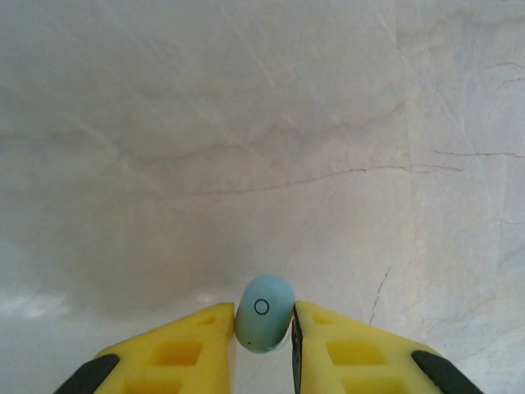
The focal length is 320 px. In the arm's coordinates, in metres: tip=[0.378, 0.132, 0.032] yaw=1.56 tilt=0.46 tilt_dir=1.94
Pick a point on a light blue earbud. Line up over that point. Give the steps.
Light blue earbud: pixel (265, 309)
Spot straight below the gripper: (263, 319)
Error right in the image ~ -0.002 m
Error up in the image ~ 0.007 m
Image right, in the arm's axes = (cos(yaw), sin(yaw)) = (cos(1.56), sin(1.56)) = (0.011, 1.000)
Image up, in the arm's axes = (-sin(yaw), cos(yaw)) = (-1.000, 0.011)
Move = error right * image right + error up * image up = -0.002 * (0.011, 1.000) + 0.007 * (-1.000, 0.011) = (-0.007, -0.002) m
Goal = tip + move = (0.378, 0.132) + (-0.007, -0.002) = (0.371, 0.130) m
Length of the move = sqrt((-0.007)**2 + (-0.002)**2) = 0.007 m
Already lined up (within 0.02 m)? 0.007 < 0.02, so yes
